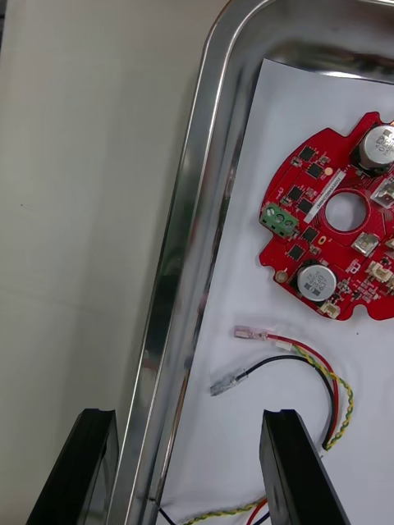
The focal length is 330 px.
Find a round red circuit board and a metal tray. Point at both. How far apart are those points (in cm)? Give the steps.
Round red circuit board: pixel (295, 203), depth ≈ 15.3 cm
Metal tray: pixel (233, 55), depth ≈ 12.7 cm
Offset across the image ≈ 6.3 cm
Depth offset = 15.3 - 12.7 = 2.6 cm
Total distance = √(offset across the image² + depth offset²) = √(6.3² + 2.6²) = 6.8 cm
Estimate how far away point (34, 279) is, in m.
0.181
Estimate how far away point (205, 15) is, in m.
0.152
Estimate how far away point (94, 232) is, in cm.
17.3
